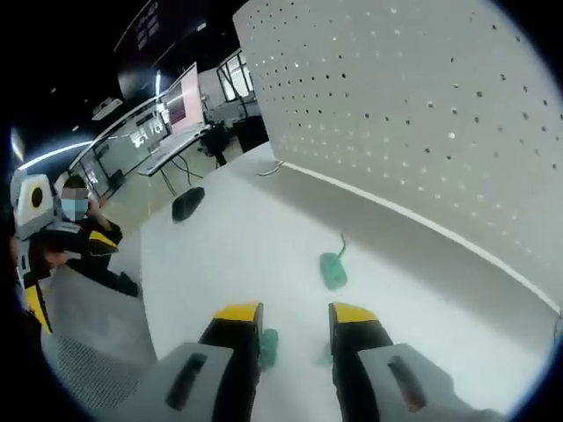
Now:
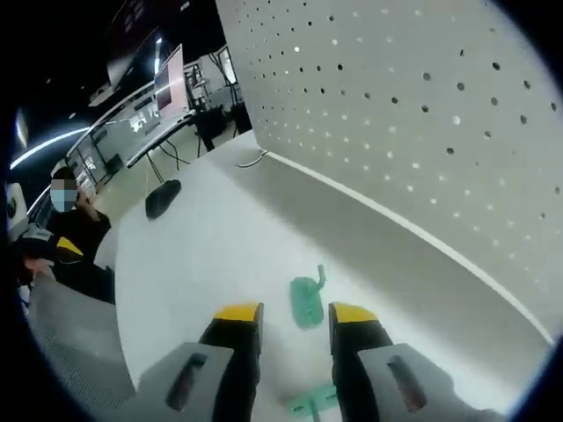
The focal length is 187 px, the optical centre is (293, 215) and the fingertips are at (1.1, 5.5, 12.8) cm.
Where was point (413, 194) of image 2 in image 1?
[411, 189]
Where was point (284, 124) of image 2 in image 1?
[298, 136]
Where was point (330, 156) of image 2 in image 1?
[340, 163]
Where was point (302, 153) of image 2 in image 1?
[316, 162]
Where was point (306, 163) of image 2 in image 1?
[319, 170]
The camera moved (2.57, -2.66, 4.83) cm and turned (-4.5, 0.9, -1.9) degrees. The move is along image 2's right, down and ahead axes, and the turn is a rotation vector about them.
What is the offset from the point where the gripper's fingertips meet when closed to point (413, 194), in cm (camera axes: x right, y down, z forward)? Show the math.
In image 1: (411, 189)
Lens distortion: too large to triangulate
Depth ~ 14.9 cm
Right of the camera ~ 11.2 cm
Down from the camera ~ -2.0 cm
From the fingertips = (right, down, depth) - fingertips = (11.2, -2.0, 14.9) - (1.1, 5.5, 12.8) = (10.1, -7.5, 2.1) cm
Between the fingers? no
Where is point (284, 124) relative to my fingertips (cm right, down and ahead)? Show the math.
In image 1: (298, 136)
Lens distortion: too large to triangulate
Depth ~ 24.0 cm
Right of the camera ~ -1.3 cm
Down from the camera ~ -12.9 cm
From the fingertips = (right, down, depth) - fingertips = (-1.3, -12.9, 24.0) - (1.1, 5.5, 12.8) = (-2.4, -18.4, 11.2) cm
Between the fingers? no
